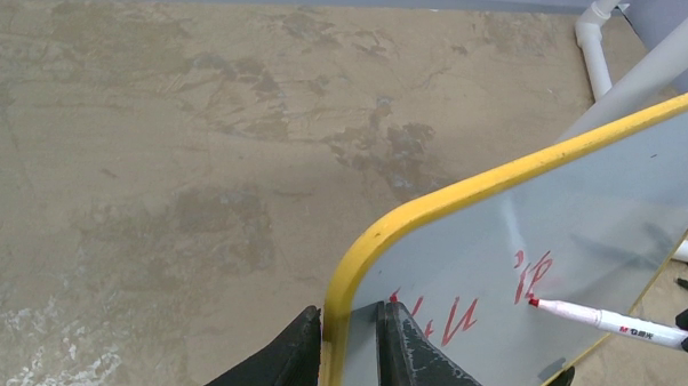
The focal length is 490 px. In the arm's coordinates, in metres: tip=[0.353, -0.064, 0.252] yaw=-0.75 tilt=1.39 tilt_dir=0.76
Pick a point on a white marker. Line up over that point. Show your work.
White marker: pixel (618, 323)
Going straight down, the gripper lands at: (356, 311)
Error right in the image ≈ 0.141 m
Error up in the image ≈ 0.026 m, ignoring height (the point only appears below the landing spot because of the viewpoint)
Image right, in the arm's axes = (cos(yaw), sin(yaw)) = (cos(-0.75), sin(-0.75)) = (0.732, -0.682)
Image up, in the arm's axes = (-sin(yaw), cos(yaw)) = (0.682, 0.732)
Move = error right · image right + error up · image up = 0.141 · (0.732, -0.682) + 0.026 · (0.682, 0.732) = (0.121, -0.077) m
Target = tip + move = (0.353, -0.064) + (0.121, -0.077) = (0.474, -0.141) m
Length of the move = √(0.121² + (-0.077)²) = 0.143 m
Already lined up (within 0.02 m)? 0.143 ≥ 0.02, so no
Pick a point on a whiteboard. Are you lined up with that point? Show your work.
Whiteboard: pixel (561, 226)
Going straight down, the gripper lands at: (356, 311)
Error right in the image ≈ 0.093 m
Error up in the image ≈ 0.054 m
Image right, in the arm's axes = (cos(yaw), sin(yaw)) = (cos(-0.75), sin(-0.75)) = (0.732, -0.682)
Image up, in the arm's axes = (-sin(yaw), cos(yaw)) = (0.682, 0.732)
Move = error right · image right + error up · image up = 0.093 · (0.732, -0.682) + 0.054 · (0.682, 0.732) = (0.105, -0.024) m
Target = tip + move = (0.353, -0.064) + (0.105, -0.024) = (0.458, -0.088) m
Length of the move = √(0.105² + (-0.024)²) = 0.108 m
Lined up (within 0.02 m)? 0.108 ≥ 0.02, so no
